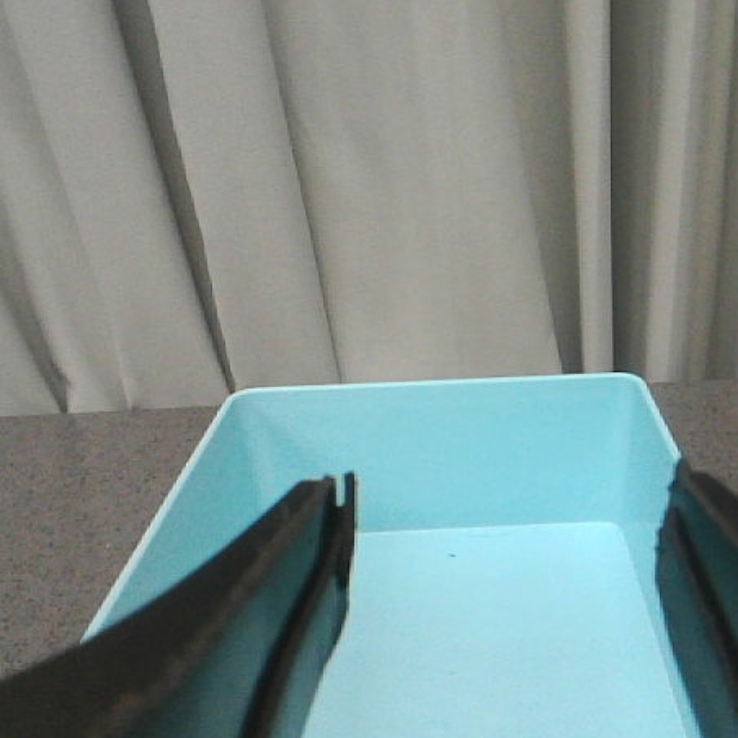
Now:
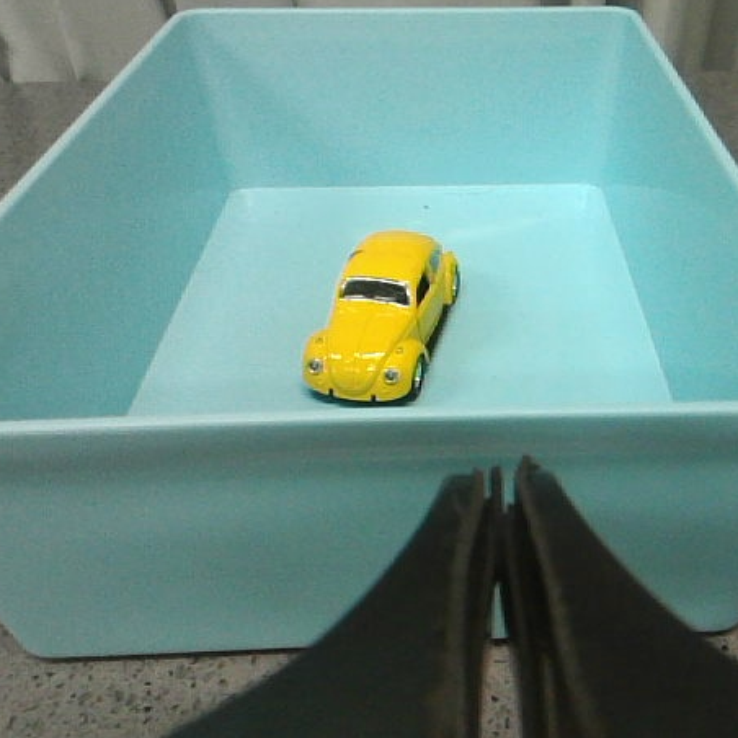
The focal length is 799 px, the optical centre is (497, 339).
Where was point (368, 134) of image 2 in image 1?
[397, 486]
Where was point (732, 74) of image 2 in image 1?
[736, 383]
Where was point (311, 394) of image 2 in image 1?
out of view
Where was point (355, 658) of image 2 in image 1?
on the gripper
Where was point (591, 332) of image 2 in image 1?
[620, 720]
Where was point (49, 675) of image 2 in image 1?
out of view
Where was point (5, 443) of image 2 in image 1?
out of view
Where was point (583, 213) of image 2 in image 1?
[604, 559]
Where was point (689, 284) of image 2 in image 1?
hidden
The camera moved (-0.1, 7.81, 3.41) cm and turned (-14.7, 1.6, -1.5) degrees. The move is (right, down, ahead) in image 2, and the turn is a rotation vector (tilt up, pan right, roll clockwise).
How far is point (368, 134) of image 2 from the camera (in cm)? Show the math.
In image 1: (397, 486)
Lens distortion: small
Without the rotation = (397, 486) rotated by (14.7, -1.6, 1.5) degrees = (375, 277)
Parallax in y = 277 − 134 = 143 px
Pixels from centre = 277 − 339 = -62 px
Depth = (focal length × move down − pixels from centre × move ahead) / parallax = (799 × 7.81 − (-62) × 3.41) / 143 = (6240.19 − (-211.42)) / 143 = 6451.61 / 143 = 45.1 cm
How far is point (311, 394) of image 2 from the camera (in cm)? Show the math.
In image 1: out of view, so can't triangulate
Depth by eye ≈ 33.1 cm
